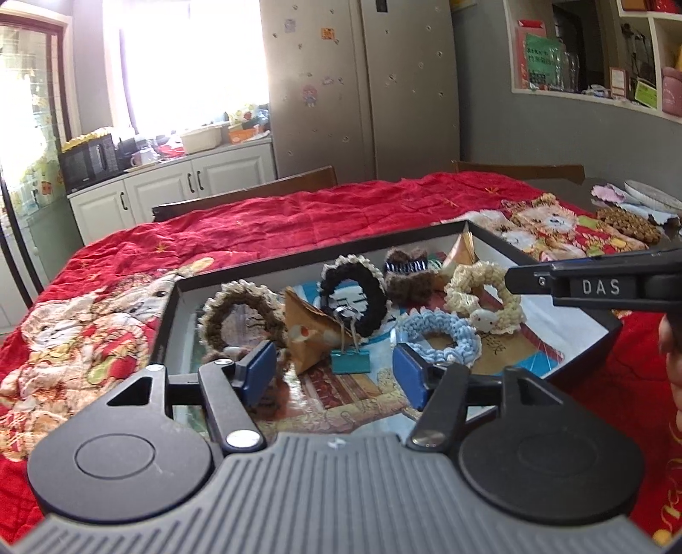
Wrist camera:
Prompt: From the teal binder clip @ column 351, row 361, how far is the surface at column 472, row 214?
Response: ~0.325 m

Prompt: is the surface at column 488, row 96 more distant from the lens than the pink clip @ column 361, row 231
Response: I can't tell, because I don't see any pink clip.

